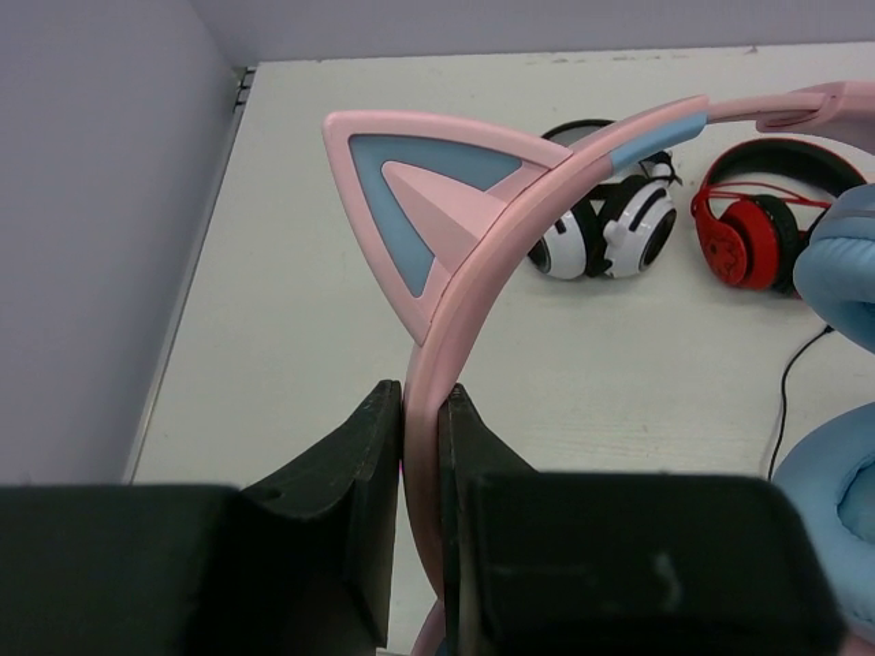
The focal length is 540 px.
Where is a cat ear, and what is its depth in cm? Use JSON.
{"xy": [427, 181], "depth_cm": 12.4}
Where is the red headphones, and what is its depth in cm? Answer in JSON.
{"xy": [752, 246], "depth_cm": 47.2}
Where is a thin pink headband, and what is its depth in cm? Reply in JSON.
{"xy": [442, 265], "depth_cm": 12.6}
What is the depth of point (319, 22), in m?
0.68
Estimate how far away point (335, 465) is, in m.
0.09
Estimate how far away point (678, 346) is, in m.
0.52
